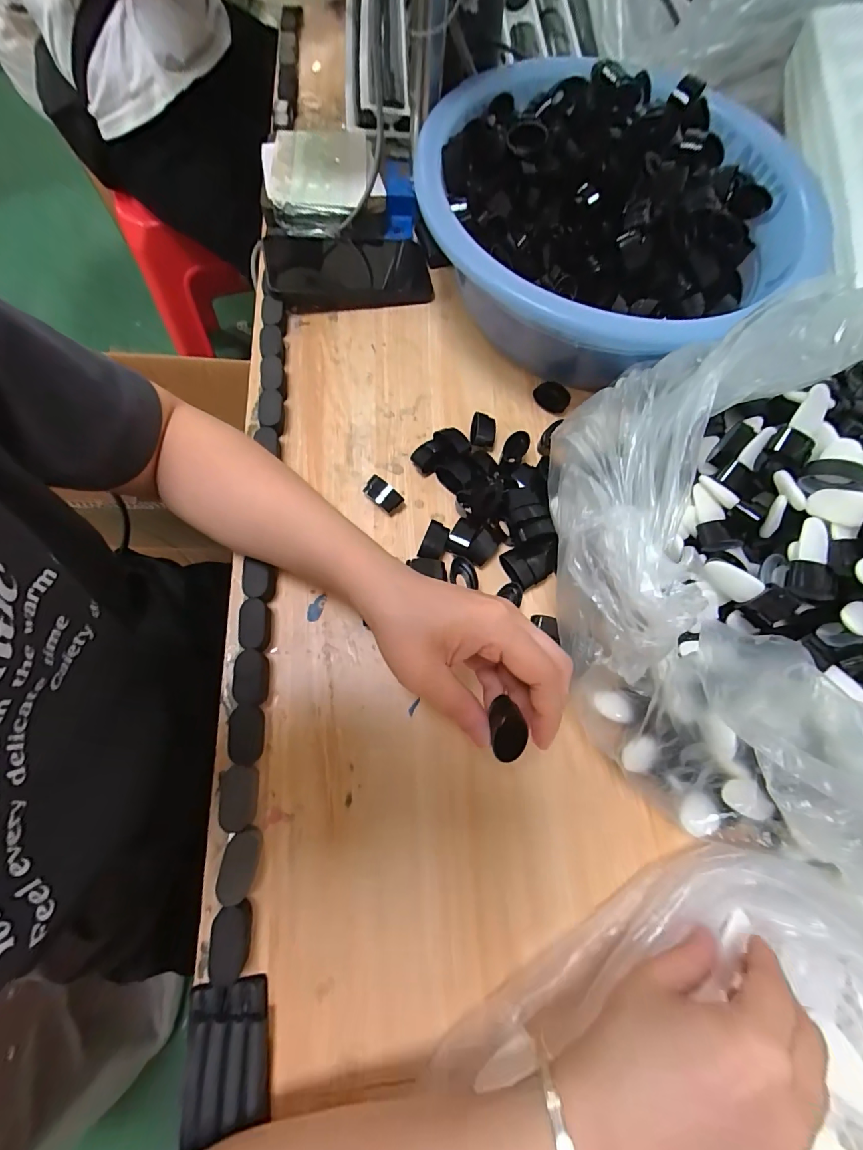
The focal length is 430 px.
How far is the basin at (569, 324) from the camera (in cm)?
41.0
